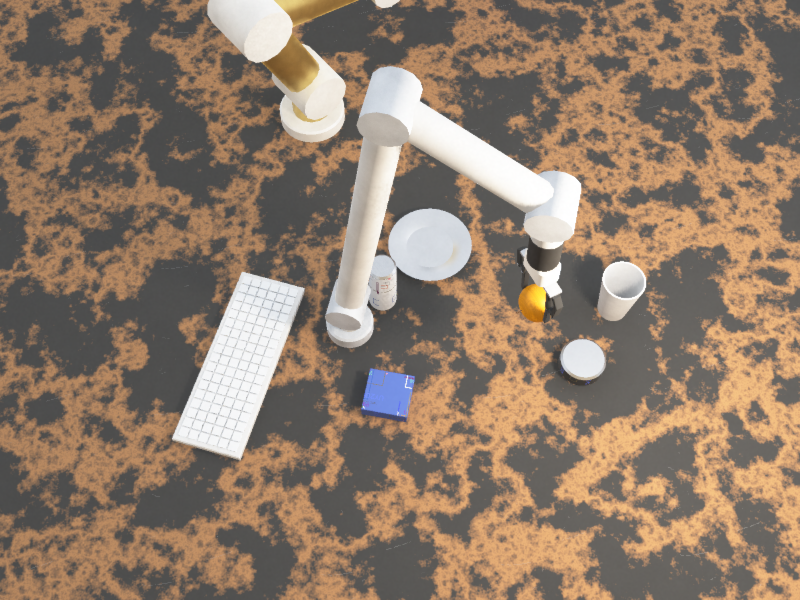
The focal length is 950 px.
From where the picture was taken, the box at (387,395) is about 1.74 m away.
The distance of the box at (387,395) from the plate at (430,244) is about 0.34 m.
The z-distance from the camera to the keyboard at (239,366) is 1.77 m.
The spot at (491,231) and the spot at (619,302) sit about 0.32 m from each other.
